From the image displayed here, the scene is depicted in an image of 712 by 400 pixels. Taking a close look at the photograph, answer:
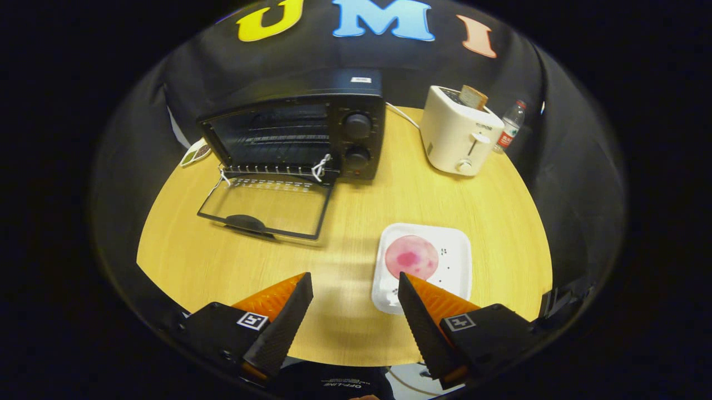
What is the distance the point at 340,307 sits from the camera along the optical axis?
0.193 m

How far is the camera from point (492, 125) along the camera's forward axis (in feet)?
0.742

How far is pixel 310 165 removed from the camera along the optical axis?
29.2 cm

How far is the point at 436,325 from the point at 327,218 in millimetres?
246

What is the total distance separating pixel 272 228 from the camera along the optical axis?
271 millimetres

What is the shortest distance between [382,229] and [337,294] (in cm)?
13.1

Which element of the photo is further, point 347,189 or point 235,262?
point 347,189

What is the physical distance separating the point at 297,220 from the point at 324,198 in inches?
2.60

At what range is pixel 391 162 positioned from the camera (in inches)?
14.86

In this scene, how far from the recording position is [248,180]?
34.7cm

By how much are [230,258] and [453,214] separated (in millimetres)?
404

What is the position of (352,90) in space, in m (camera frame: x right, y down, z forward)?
(-0.011, -0.162, 0.183)

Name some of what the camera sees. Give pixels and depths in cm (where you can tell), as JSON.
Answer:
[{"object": "white cord", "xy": [403, 115]}, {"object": "white square plate", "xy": [453, 245], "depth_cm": 25.4}, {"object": "round wooden table", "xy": [356, 222], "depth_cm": 28.4}, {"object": "small card", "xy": [195, 154]}, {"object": "plastic bottle", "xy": [511, 126]}, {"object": "black toaster oven", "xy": [312, 130]}]

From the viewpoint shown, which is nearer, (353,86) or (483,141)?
(353,86)

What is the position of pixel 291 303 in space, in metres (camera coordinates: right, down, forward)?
(-0.043, 0.072, 0.088)

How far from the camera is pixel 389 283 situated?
0.709 ft

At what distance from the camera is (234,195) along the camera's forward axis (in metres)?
0.320

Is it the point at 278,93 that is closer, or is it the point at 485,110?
the point at 278,93
